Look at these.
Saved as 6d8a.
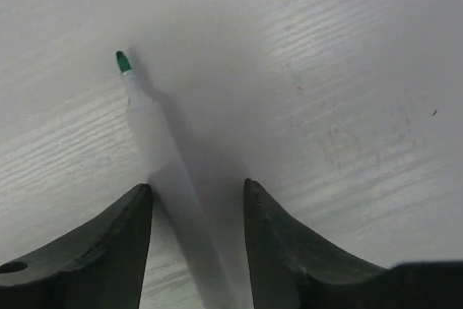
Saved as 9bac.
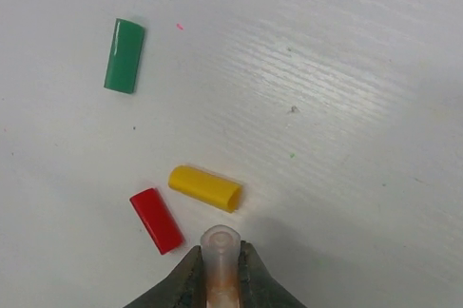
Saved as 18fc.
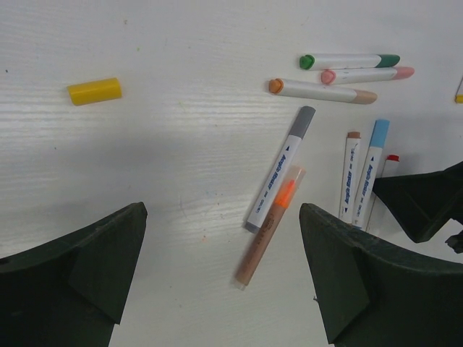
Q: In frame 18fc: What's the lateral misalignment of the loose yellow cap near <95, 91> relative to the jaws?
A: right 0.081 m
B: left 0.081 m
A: B
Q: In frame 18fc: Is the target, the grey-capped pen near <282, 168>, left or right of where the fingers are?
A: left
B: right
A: B
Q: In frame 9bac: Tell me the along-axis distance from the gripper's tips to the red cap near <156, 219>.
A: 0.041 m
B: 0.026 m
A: B
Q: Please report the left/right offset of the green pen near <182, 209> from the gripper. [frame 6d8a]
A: Left 0.006 m
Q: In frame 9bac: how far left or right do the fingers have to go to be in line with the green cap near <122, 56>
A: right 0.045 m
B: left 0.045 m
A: B
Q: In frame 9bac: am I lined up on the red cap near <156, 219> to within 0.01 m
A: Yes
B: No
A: B
